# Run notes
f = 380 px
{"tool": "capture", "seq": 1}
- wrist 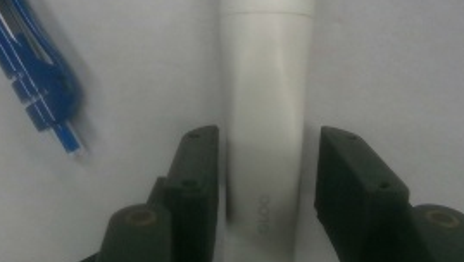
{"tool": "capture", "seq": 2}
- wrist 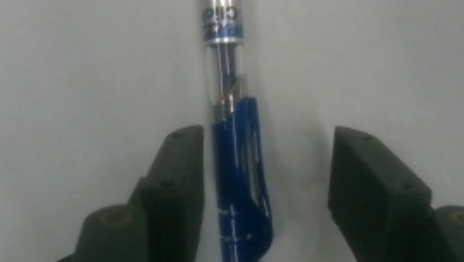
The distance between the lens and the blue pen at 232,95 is 10.6 centimetres.
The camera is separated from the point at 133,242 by 6.0 centimetres.
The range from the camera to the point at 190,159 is 8.1 centimetres.
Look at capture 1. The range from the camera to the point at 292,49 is 7.9 centimetres.
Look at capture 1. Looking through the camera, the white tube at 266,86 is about 8.0 centimetres away.
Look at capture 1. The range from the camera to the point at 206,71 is 11.5 centimetres.
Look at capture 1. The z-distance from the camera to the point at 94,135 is 12.0 centimetres.
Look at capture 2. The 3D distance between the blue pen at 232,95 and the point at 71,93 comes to 5.4 centimetres.
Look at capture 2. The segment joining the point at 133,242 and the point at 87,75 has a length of 7.6 centimetres.
